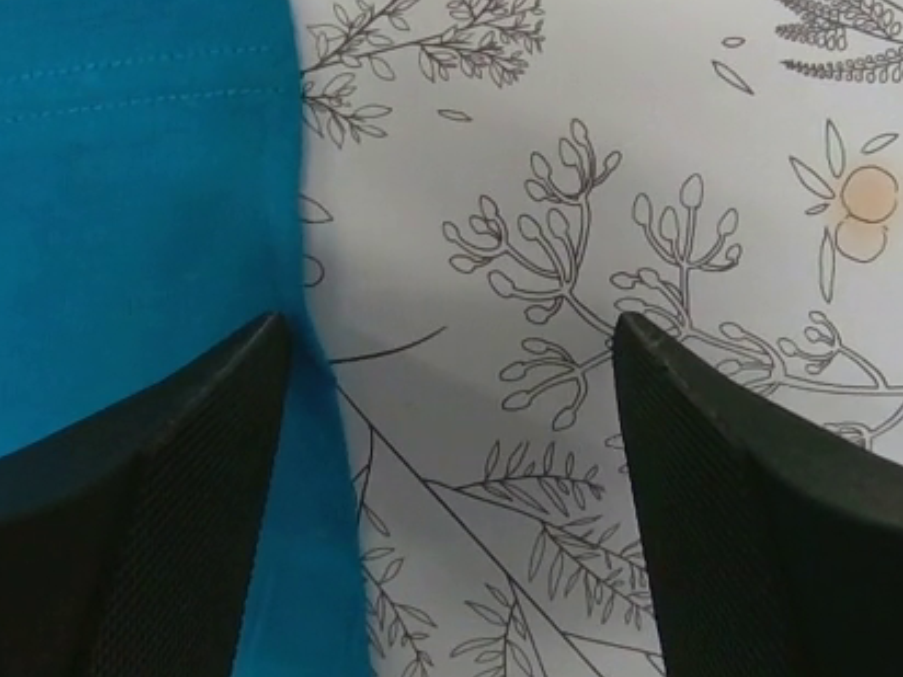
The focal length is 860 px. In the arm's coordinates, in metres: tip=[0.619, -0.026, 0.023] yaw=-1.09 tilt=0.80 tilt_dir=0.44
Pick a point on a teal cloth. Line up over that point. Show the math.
Teal cloth: at (29, 193)
Going straight down, the gripper lands at: (447, 324)
Offset right in the image ≈ -0.073 m
Offset up in the image ≈ 0.023 m
Image right, in the arm's axes = (cos(yaw), sin(yaw)) = (cos(-1.09), sin(-1.09)) = (0.462, -0.887)
Image up, in the arm's axes = (-sin(yaw), cos(yaw)) = (0.887, 0.462)
Move = offset right × image right + offset up × image up = -0.073 × (0.462, -0.887) + 0.023 × (0.887, 0.462) = (-0.013, 0.075) m
Goal = tip + move = (0.619, -0.026) + (-0.013, 0.075) = (0.606, 0.049) m
Distance to move = √((-0.013)² + 0.075²) = 0.076 m
Lined up to begin with (within 0.02 m)? 0.076 ≥ 0.02, so no
